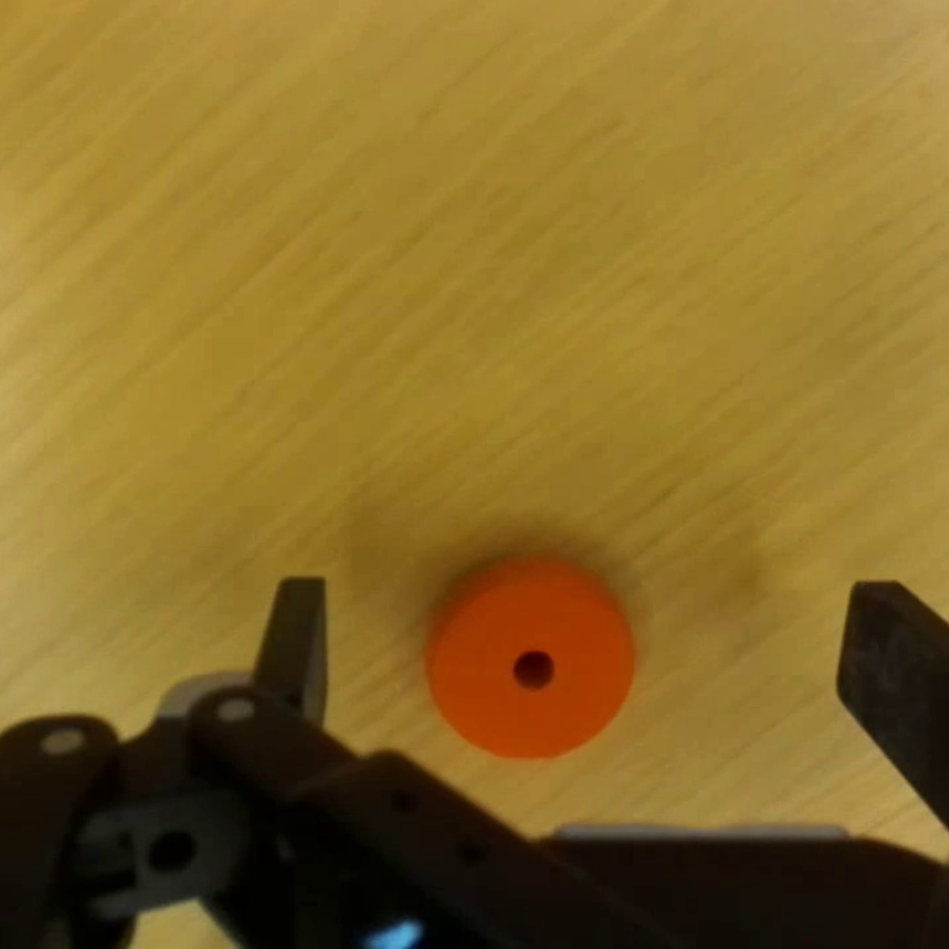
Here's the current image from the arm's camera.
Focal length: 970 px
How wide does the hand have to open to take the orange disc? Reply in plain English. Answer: The physical width of the orange disc comes out to 37 millimeters.
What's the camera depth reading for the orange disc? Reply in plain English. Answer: The z-distance from the camera to the orange disc is 177 millimeters.
